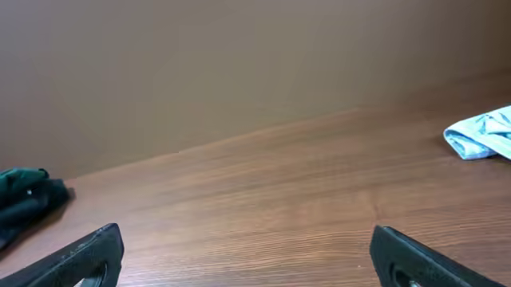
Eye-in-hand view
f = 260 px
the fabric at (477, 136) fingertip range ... 38 centimetres
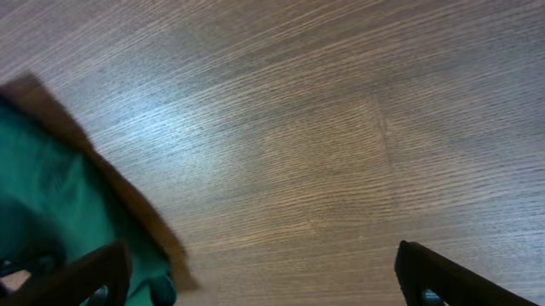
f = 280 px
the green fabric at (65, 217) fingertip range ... 30 centimetres
